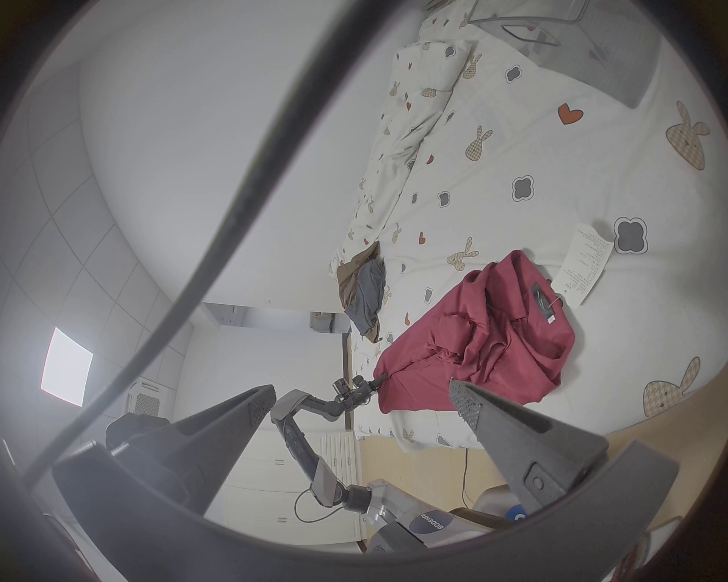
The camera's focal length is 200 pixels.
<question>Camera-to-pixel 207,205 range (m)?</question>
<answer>The depth is 1.20 meters.</answer>
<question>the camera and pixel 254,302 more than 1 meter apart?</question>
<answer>yes</answer>
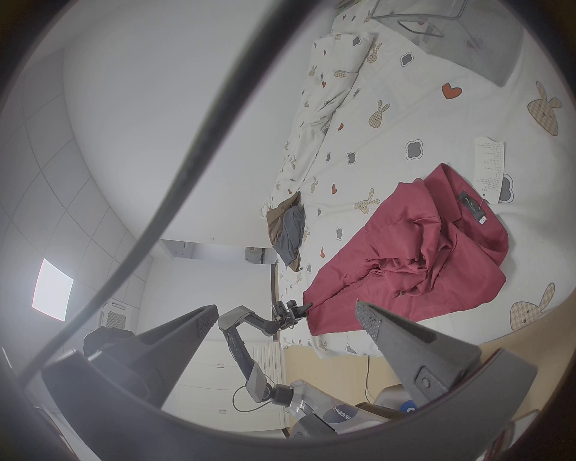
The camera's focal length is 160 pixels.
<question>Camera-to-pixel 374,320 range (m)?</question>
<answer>The depth is 0.07 meters.</answer>
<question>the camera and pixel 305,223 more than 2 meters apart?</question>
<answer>no</answer>
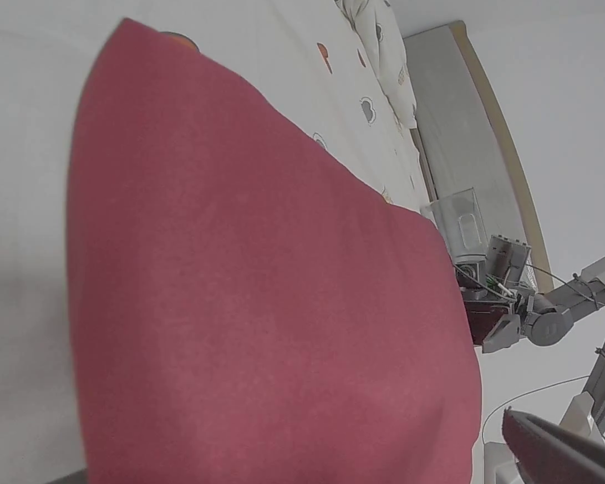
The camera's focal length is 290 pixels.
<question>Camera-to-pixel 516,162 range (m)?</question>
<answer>The depth is 0.95 meters.</answer>
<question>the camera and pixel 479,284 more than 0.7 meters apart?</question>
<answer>no</answer>
